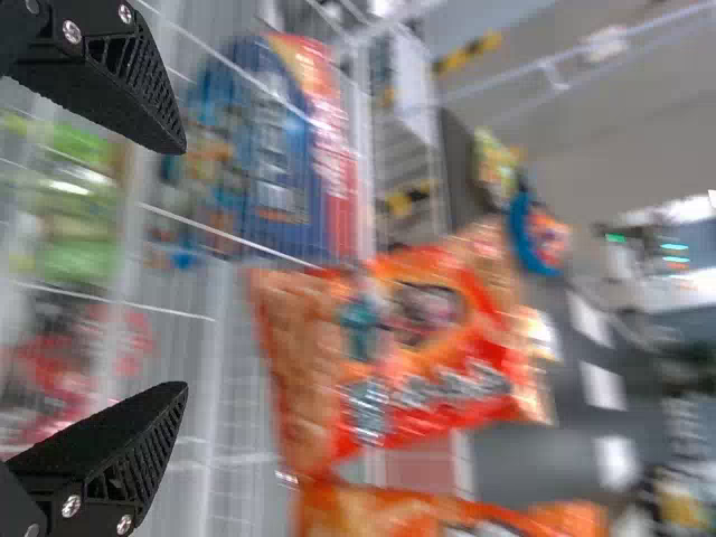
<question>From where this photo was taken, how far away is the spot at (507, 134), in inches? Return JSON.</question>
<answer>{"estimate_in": 70.1}</answer>
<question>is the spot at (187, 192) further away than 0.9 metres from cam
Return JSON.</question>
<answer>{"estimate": false}</answer>
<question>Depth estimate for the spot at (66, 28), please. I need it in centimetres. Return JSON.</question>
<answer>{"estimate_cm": 9.7}</answer>
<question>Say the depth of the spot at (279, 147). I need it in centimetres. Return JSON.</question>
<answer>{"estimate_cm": 48.6}</answer>
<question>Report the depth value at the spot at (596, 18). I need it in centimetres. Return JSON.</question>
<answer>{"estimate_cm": 163.1}</answer>
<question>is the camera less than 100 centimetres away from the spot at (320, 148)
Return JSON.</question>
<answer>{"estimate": true}</answer>
